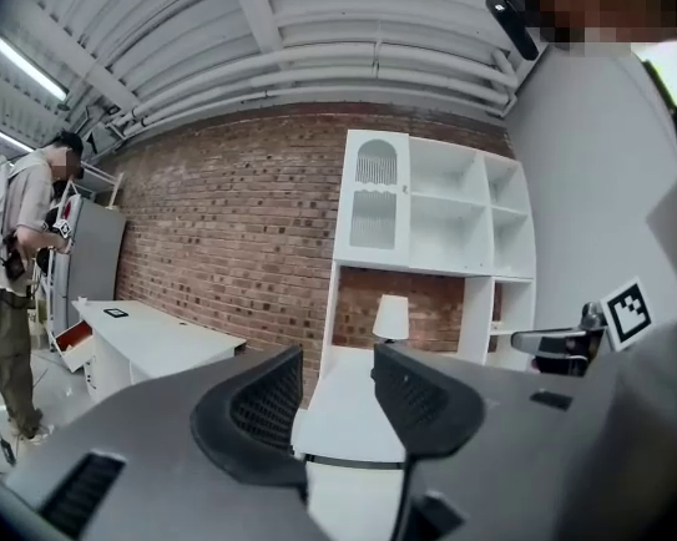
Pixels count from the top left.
Distance of the surface at (355, 162) from the lens? Reply in plain English.
=> About 765 mm.
Work out which of the surface at (397, 225) and the surface at (384, 117) is closer to the camera. Reply in plain English.
=> The surface at (397, 225) is closer.
Along the viewing direction, how far away is the surface at (318, 200)? Reply in plain English.
=> Estimated at 1104 mm.
is the surface at (313, 372) closer than 640 mm to the camera
=> nope
